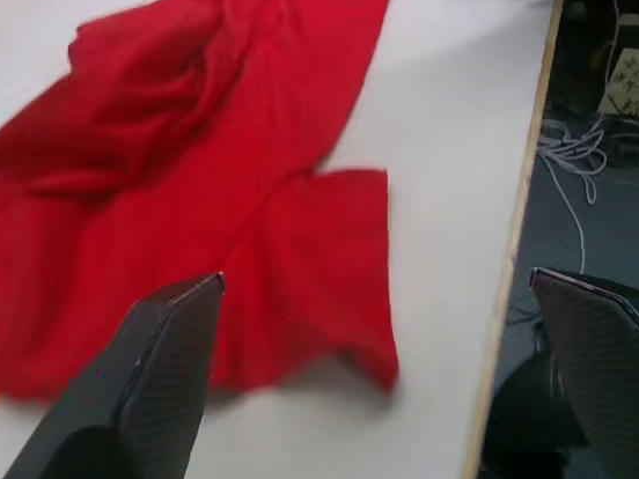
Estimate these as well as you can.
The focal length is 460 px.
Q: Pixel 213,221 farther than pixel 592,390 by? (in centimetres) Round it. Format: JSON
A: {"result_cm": 17}
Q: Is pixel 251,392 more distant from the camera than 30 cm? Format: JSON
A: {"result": false}
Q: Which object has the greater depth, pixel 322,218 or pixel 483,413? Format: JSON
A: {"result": "pixel 322,218"}
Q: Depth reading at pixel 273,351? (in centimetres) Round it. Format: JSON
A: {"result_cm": 19}
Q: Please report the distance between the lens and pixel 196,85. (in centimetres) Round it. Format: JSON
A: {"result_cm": 31}
